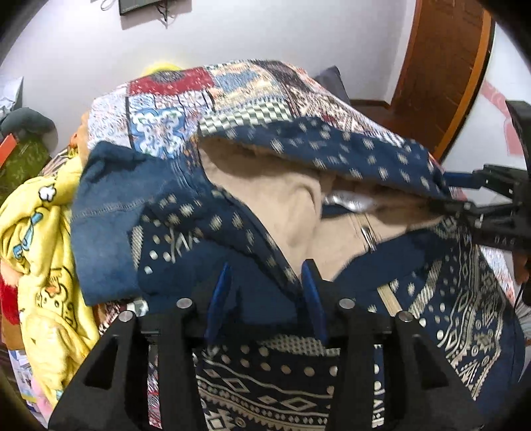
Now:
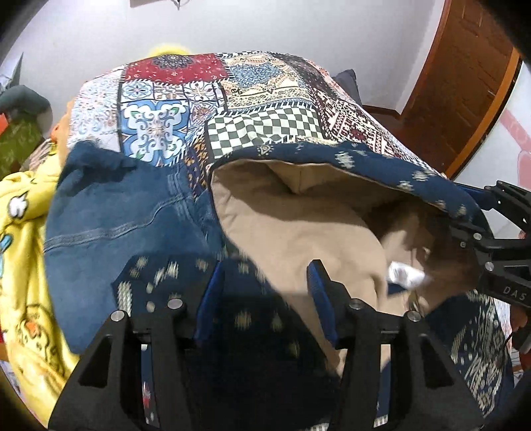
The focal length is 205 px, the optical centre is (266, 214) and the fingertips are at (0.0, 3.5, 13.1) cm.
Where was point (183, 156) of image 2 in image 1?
[182, 150]
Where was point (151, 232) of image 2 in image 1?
[159, 201]
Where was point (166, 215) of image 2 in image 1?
[170, 187]
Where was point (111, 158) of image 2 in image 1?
[125, 152]
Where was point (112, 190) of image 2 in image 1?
[126, 177]
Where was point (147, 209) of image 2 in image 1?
[155, 188]
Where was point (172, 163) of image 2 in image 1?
[174, 156]
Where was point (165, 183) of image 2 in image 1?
[169, 168]
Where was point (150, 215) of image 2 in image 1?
[158, 191]
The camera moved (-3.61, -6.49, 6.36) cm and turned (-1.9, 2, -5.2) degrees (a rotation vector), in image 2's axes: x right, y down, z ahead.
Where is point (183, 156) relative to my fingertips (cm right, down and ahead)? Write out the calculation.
Same point in image 1: (182, 150)
Lens distortion: too large to triangulate
Estimated depth ≈ 29.7 cm
Right of the camera ≈ -13.1 cm
Down from the camera ≈ -9.1 cm
Offset = (right, down, depth) − fingertips = (-13.1, -9.1, 29.7) − (0.0, 3.5, 13.1) = (-13.1, -12.6, 16.6) cm
Between the fingers? no
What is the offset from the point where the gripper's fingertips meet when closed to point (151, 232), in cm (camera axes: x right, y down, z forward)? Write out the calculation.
Same point in image 1: (159, 201)
Lens distortion: too large to triangulate
Estimated depth ≈ 20.7 cm
Right of the camera ≈ -13.1 cm
Down from the camera ≈ 2.2 cm
Offset = (right, down, depth) − fingertips = (-13.1, 2.2, 20.7) − (0.0, 3.5, 13.1) = (-13.1, -1.3, 7.6) cm
Between the fingers? no
